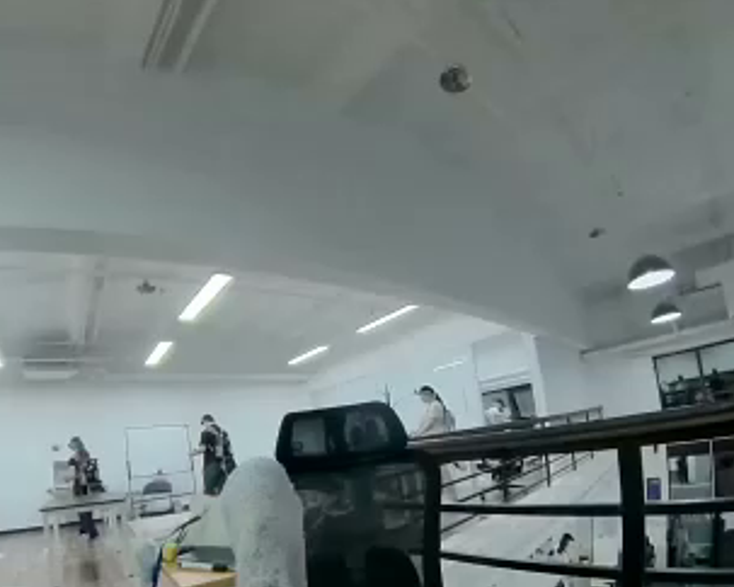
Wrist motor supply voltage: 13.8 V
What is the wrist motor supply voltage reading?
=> The wrist motor supply voltage is 13.8 V.
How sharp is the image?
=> The image is rather soft and blurry, with little fine detail.
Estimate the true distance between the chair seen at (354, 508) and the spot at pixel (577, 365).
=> Between the chair seen at (354, 508) and the spot at pixel (577, 365), the distance is 20.2 feet.
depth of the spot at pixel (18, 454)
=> Seen from the camera, the spot at pixel (18, 454) lies at a depth of 10.8 feet.
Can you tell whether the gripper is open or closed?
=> No, the gripper can't be clearly made out in this photo, so I can't tell whether it is open or closed.
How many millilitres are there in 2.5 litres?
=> 2,500 millilitres
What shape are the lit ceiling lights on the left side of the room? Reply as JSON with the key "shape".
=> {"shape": "long rectangle"}
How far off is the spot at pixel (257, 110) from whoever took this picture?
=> The distance from the camera to the spot at pixel (257, 110) is 8.2 feet.
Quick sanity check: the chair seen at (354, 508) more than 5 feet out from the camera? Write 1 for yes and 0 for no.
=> 0
